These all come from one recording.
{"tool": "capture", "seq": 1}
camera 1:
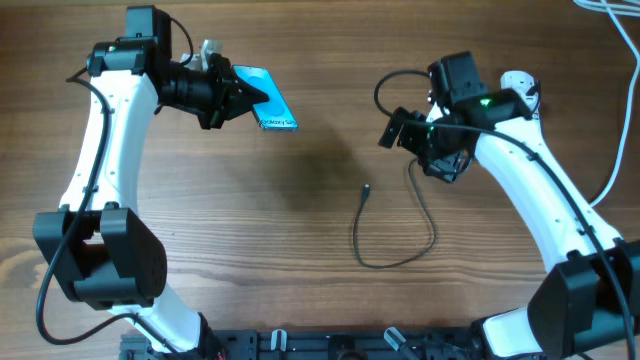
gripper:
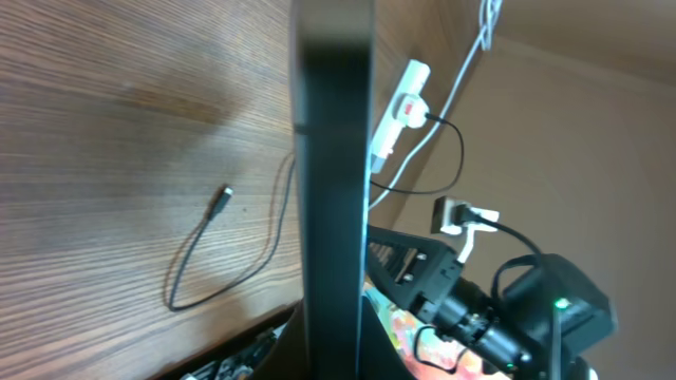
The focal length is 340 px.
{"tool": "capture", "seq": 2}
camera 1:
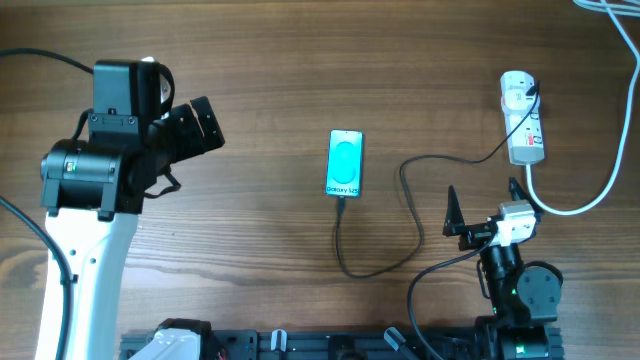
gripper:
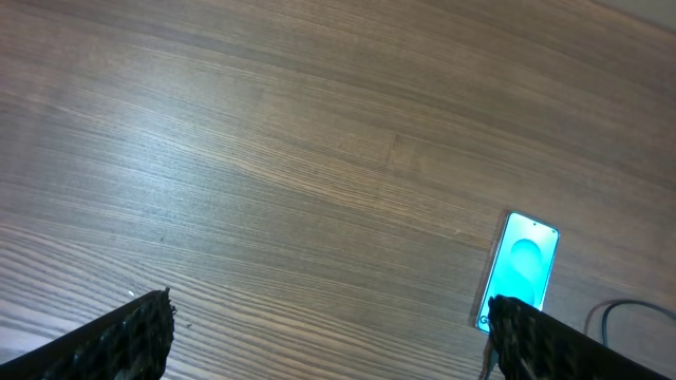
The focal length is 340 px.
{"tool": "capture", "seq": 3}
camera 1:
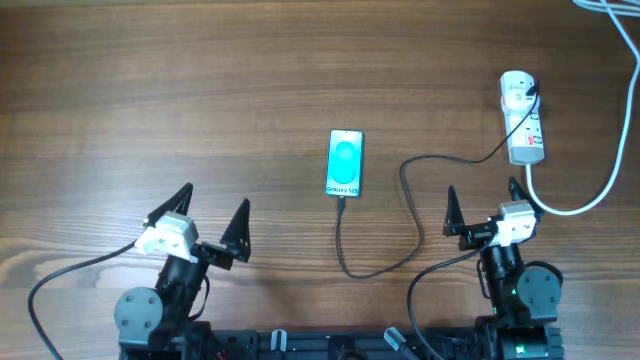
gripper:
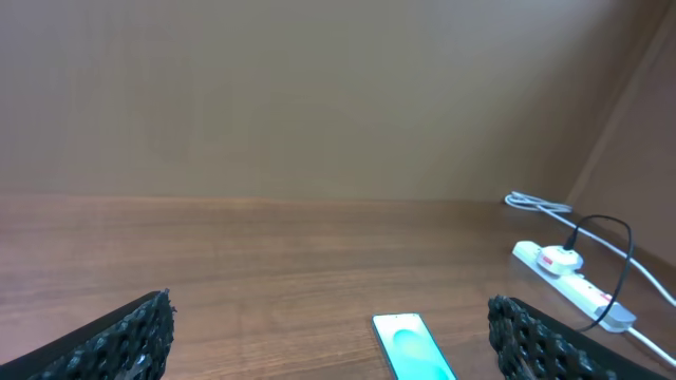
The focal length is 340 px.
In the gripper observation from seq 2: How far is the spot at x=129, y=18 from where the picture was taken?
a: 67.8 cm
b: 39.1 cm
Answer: b
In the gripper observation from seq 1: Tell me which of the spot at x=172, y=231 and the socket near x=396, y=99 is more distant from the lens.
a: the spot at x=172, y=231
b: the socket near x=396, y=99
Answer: b
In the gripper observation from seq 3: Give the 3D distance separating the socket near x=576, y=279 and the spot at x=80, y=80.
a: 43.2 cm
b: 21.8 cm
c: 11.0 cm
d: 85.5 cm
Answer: d
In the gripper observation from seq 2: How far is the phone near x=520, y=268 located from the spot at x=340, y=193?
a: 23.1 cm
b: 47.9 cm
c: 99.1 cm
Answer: a
